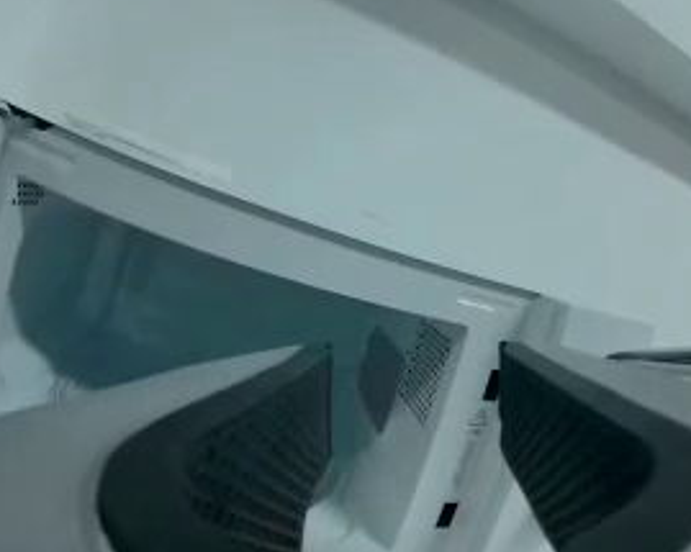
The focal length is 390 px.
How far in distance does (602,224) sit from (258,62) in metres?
0.67

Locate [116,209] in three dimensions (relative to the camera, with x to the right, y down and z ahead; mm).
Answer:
(-123, -29, 200)

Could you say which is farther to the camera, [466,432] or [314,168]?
[314,168]

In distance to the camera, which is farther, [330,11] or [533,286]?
[533,286]

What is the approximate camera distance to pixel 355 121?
54.2 centimetres

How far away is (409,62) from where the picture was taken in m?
0.54

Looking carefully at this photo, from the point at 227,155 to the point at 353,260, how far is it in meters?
0.38

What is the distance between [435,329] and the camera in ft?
0.97

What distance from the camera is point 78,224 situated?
13.28 inches

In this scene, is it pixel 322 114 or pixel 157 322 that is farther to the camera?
pixel 322 114

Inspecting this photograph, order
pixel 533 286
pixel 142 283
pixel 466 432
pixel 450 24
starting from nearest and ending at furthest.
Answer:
pixel 466 432 < pixel 142 283 < pixel 450 24 < pixel 533 286

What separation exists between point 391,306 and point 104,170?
0.18 metres

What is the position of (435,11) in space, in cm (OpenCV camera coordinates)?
(13.5, -43.0, 52.2)

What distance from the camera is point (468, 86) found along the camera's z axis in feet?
1.82

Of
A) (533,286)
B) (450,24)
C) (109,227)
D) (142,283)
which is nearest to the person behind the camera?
(109,227)

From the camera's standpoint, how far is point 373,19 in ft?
1.69

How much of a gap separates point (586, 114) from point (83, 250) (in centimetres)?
79.8

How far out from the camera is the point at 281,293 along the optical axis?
1.594ft

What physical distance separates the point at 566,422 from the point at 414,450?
21.1cm

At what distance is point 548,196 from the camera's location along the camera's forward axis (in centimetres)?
60.8

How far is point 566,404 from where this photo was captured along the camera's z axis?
8.6 centimetres

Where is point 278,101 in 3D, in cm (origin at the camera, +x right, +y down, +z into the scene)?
(-10.4, -24.3, 52.2)

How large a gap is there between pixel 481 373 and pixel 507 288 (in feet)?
0.19
